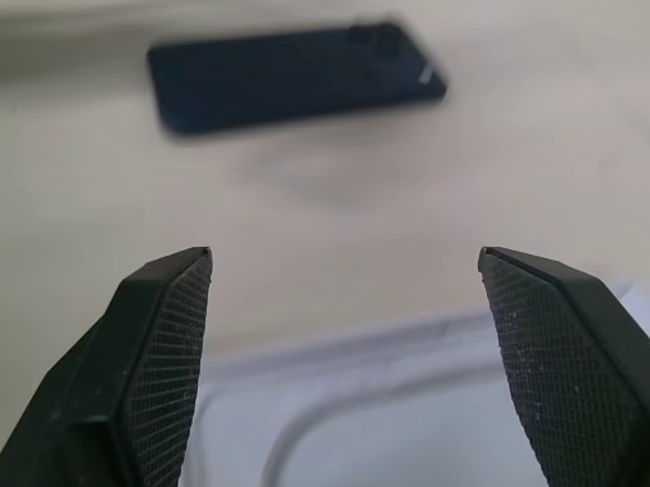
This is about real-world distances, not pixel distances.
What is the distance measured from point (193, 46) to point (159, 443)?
0.25 metres

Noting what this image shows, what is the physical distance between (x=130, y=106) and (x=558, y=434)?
0.24 meters

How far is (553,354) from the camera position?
7.6 centimetres

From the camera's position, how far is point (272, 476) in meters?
0.16

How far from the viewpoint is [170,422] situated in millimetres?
73

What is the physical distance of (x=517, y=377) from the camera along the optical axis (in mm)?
90

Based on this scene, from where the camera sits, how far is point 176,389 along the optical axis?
7.5 cm

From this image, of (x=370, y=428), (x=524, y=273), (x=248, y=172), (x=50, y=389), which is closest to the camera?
(x=50, y=389)

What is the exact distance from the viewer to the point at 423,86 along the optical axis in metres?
0.27

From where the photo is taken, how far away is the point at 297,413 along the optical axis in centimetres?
16.9

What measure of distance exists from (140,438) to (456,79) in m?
0.27

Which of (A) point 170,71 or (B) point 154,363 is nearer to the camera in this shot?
(B) point 154,363

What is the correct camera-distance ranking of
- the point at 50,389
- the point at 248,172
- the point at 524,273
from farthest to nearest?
1. the point at 248,172
2. the point at 524,273
3. the point at 50,389

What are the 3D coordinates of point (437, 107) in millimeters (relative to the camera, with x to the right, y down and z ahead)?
(60, -73, 272)

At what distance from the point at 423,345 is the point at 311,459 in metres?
0.06

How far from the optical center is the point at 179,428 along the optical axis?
77 mm

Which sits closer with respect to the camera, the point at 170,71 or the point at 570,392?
the point at 570,392

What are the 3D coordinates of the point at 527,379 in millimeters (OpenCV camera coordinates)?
(33, 22, 86)

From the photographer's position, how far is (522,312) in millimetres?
88

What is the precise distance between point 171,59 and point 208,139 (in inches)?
2.40

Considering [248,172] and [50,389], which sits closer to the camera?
[50,389]

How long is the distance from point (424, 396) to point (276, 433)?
0.165 ft

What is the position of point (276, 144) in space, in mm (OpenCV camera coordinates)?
(-23, -48, 244)
